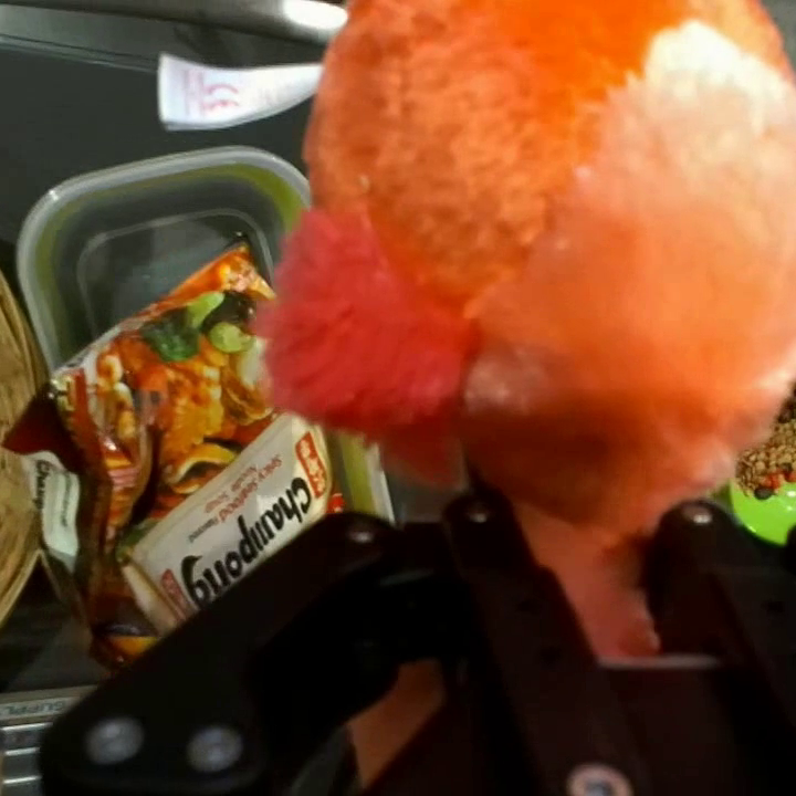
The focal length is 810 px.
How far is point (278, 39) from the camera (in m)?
0.35
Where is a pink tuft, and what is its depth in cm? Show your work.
Location: (366, 341)
Opposite edges: (277, 293), (463, 376)
Span in pixels = sqrt((463 - 277)^2 + (376 - 293)^2) = 204 px
Real span: about 3.2 cm
Depth = focal length * real span / span in pixels = 810 * 3.2 / 204 = 12.7 cm
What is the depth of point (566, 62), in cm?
10.9
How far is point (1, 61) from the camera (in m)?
0.32
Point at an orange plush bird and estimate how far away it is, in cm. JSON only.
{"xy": [543, 318], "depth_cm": 11.5}
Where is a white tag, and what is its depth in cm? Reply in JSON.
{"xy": [213, 97], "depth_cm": 34.7}
